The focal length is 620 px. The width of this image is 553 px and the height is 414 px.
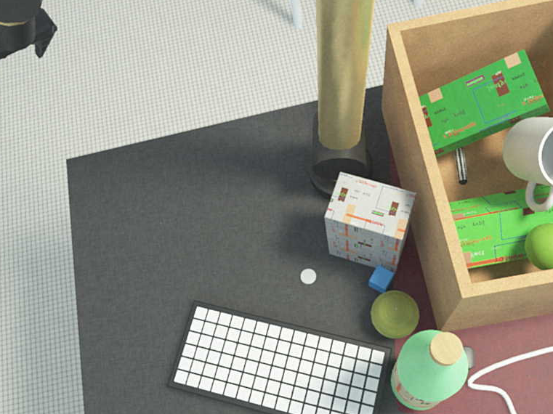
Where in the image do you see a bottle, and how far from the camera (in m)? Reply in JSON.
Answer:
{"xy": [429, 369], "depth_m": 0.651}

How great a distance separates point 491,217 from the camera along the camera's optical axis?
0.840 meters

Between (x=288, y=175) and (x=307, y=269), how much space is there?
6.42 inches

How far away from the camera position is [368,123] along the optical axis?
1031 mm

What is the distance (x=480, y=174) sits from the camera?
0.970 meters

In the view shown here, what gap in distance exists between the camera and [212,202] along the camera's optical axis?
1.013 meters

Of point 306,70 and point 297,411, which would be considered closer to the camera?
point 297,411

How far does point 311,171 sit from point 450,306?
0.315 meters

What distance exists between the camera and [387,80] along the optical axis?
0.919 metres

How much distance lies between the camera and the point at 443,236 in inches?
28.66

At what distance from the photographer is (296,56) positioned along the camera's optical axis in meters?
1.929

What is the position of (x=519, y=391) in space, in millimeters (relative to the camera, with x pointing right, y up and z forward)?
(332, -252, 852)

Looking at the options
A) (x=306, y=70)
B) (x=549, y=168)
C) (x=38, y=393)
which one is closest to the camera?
(x=549, y=168)

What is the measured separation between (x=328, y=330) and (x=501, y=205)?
0.992 feet

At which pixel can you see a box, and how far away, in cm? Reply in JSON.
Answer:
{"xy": [482, 103], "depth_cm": 86.3}

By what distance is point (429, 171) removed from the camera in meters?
0.750

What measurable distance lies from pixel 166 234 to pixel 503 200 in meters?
0.516

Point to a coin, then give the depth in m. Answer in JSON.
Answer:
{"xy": [308, 276], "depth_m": 0.946}

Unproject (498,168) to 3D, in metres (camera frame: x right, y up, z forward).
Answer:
(0.347, 0.061, 0.971)

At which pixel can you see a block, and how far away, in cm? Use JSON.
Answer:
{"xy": [381, 279], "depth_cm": 90.0}
